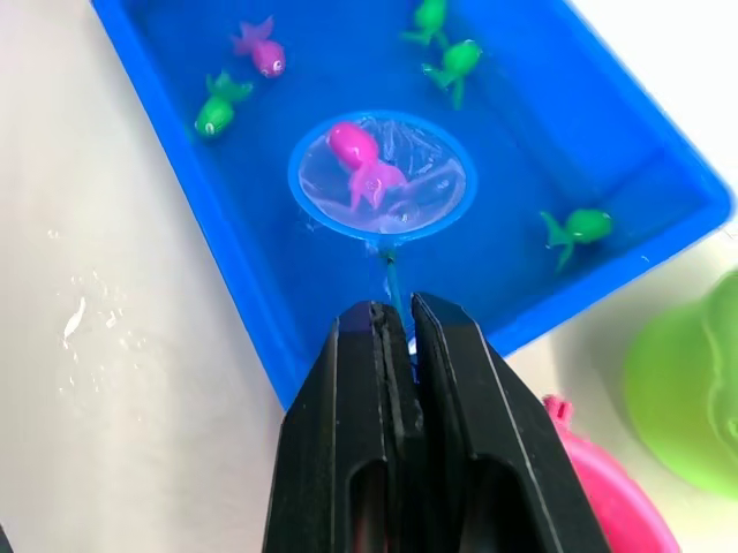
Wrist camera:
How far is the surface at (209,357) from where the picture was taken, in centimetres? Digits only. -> 23.0
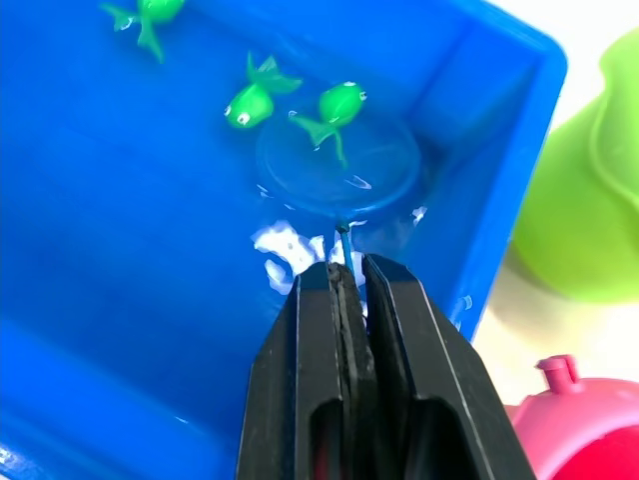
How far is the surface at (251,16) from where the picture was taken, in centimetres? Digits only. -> 19.1
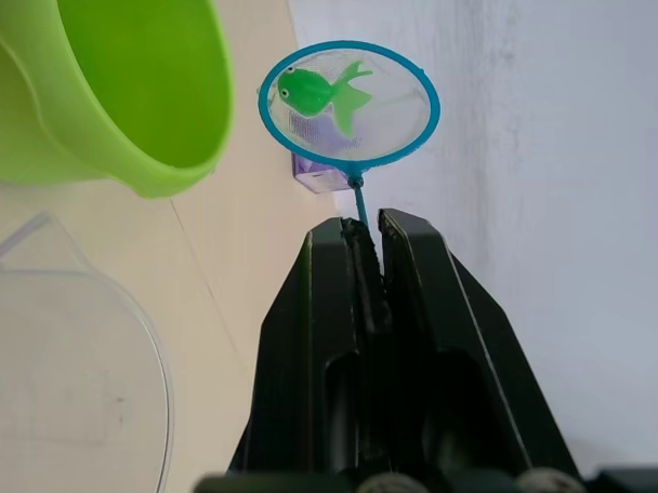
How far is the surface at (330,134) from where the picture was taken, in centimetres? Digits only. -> 16.0
